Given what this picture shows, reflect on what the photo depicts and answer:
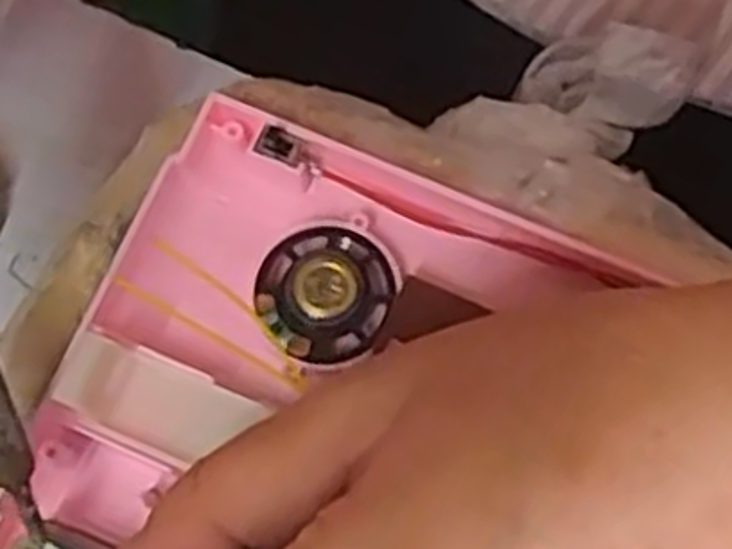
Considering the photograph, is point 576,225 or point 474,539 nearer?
point 474,539

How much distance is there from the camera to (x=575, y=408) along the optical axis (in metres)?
0.164

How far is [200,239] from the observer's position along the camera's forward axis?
9.71 inches

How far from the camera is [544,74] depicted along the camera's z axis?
264mm

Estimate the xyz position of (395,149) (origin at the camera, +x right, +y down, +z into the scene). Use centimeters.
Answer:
(0.6, -2.6, 25.0)

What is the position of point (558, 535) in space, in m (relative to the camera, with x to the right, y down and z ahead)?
(0.025, 0.034, 0.155)

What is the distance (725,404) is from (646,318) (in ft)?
0.060

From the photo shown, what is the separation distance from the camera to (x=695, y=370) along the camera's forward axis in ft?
0.555

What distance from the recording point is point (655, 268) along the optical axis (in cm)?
23.9

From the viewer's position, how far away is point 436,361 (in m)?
0.184

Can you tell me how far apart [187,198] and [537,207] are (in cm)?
7.2

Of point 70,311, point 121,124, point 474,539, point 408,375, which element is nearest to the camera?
point 474,539

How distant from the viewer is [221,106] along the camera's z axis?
0.798 ft

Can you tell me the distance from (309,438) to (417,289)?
5.9 centimetres

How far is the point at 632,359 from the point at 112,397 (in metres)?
0.108

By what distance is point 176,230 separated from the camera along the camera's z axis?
0.808 feet

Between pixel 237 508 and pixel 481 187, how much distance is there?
90 millimetres

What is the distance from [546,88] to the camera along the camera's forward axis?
26.5cm

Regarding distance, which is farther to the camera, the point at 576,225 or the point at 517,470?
the point at 576,225

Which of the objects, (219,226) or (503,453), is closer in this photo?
(503,453)

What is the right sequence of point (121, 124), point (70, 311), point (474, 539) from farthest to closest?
1. point (121, 124)
2. point (70, 311)
3. point (474, 539)

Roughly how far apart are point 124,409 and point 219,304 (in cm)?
3.0

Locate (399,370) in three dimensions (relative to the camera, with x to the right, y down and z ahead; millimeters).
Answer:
(5, 15, 186)
